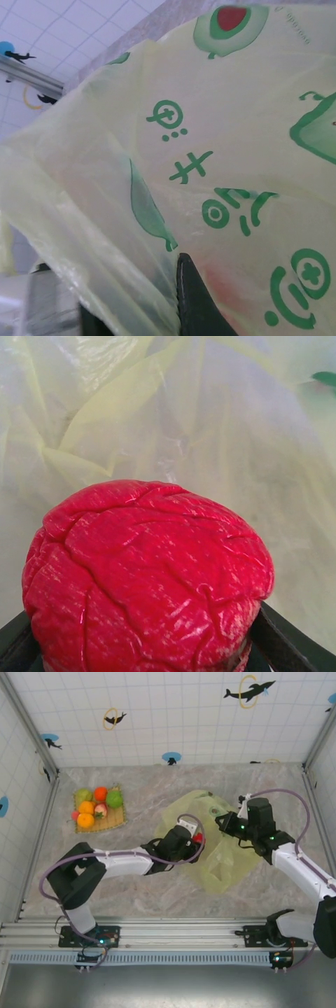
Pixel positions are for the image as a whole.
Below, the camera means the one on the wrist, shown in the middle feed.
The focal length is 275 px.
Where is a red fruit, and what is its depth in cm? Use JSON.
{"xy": [148, 574], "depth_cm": 6.5}
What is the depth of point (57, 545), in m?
0.07
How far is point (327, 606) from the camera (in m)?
0.20
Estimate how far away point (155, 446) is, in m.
0.21
